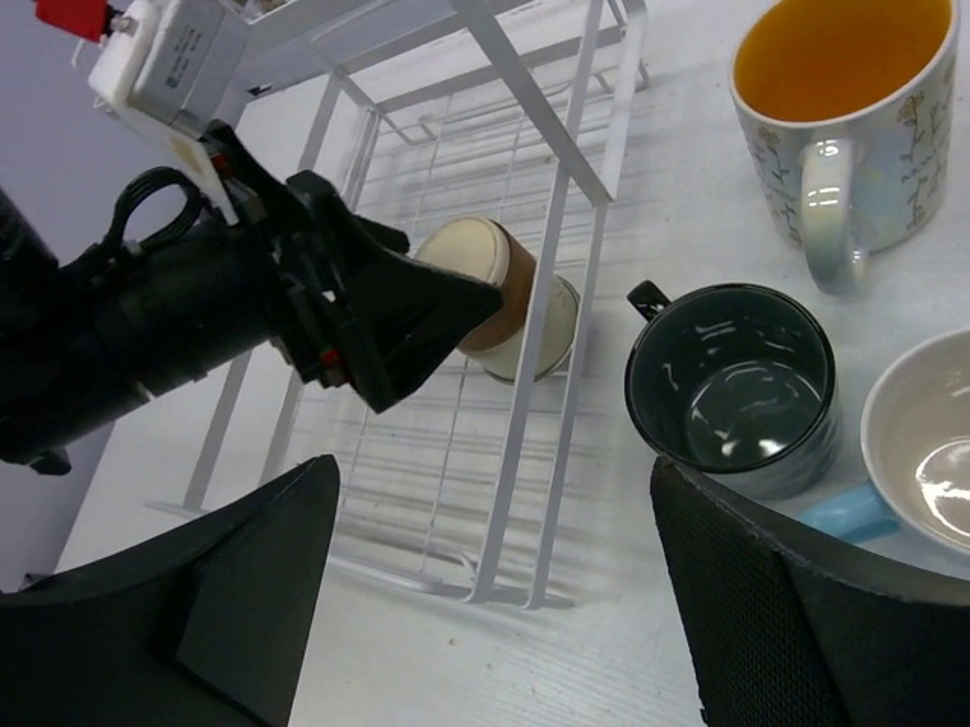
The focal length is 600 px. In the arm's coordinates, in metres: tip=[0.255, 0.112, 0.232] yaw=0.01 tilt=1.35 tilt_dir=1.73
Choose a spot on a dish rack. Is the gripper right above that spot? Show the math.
Dish rack: pixel (452, 491)
Spot straight below the gripper: (721, 549)
Gap right in the image ≈ -0.180 m
Gap up in the image ≈ 0.054 m
Image right, in the arm's axes = (cos(yaw), sin(yaw)) = (cos(0.01), sin(0.01)) = (1.000, 0.010)
Image up, in the arm's axes = (-sin(yaw), cos(yaw)) = (-0.010, 1.000)
Move = gap right × image right + gap up × image up = -0.180 × (1.000, 0.010) + 0.054 × (-0.010, 1.000) = (-0.181, 0.052) m
New position = tip + move = (0.255, 0.112) + (-0.181, 0.052) = (0.074, 0.164) m
Distance to move = √((-0.181)² + 0.052²) = 0.188 m
Lined up (within 0.02 m)? 0.188 ≥ 0.02, so no
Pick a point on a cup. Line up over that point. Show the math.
Cup: pixel (729, 385)
Spot straight below the gripper: (721, 549)
Gap right in the image ≈ 0.021 m
Gap up in the image ≈ 0.086 m
Image right, in the arm's axes = (cos(yaw), sin(yaw)) = (cos(0.01), sin(0.01)) = (1.000, 0.010)
Image up, in the arm's axes = (-sin(yaw), cos(yaw)) = (-0.010, 1.000)
Move = gap right × image right + gap up × image up = 0.021 × (1.000, 0.010) + 0.086 × (-0.010, 1.000) = (0.020, 0.086) m
New position = tip + move = (0.255, 0.112) + (0.020, 0.086) = (0.275, 0.198) m
Distance to move = √(0.020² + 0.086²) = 0.088 m
Lined up before moving (within 0.02 m)? 0.088 ≥ 0.02, so no
